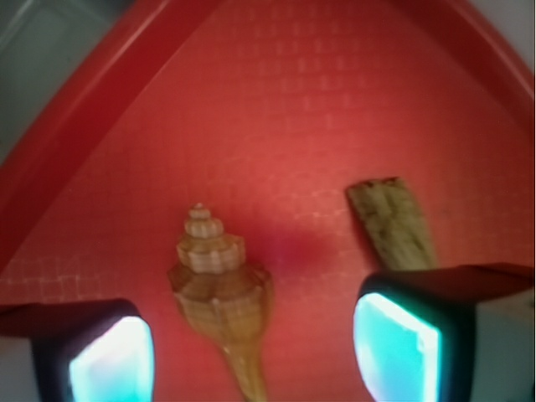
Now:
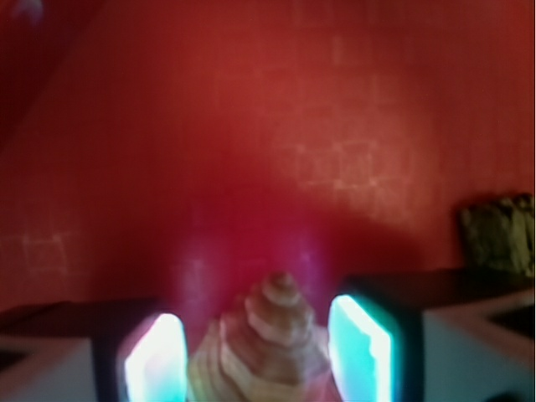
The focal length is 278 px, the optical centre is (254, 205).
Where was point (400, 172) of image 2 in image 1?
[308, 169]
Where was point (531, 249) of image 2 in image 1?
[392, 207]
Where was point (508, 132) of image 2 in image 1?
[377, 142]
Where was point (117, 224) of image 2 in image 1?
[146, 204]
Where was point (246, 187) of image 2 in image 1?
[219, 180]
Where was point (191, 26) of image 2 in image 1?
[189, 98]
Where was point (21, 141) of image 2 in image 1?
[94, 158]
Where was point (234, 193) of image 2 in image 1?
[213, 184]
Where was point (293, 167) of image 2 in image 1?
[245, 168]
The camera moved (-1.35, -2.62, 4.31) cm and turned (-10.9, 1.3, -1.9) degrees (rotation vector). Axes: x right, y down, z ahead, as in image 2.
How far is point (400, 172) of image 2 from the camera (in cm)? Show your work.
In image 1: (308, 169)
Lens distortion: small
Corrected for the turn = (308, 169) rotated by (10.9, -1.3, 1.9) degrees = (306, 115)
Parallax in x = 306 - 400 = -94 px
Pixels from centre = 306 - 254 = 52 px
Depth = (focal length * move right - pixels from centre * move ahead) / parallax = (278 * (-1.35) - 52 * 4.31) / (-94) = (-375.3 - 224.12) / (-94) = -599.42 / (-94) = 6.4 cm
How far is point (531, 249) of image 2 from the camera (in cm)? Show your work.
In image 1: (392, 207)
Lens distortion: too large to triangulate
Depth ≈ 5.4 cm
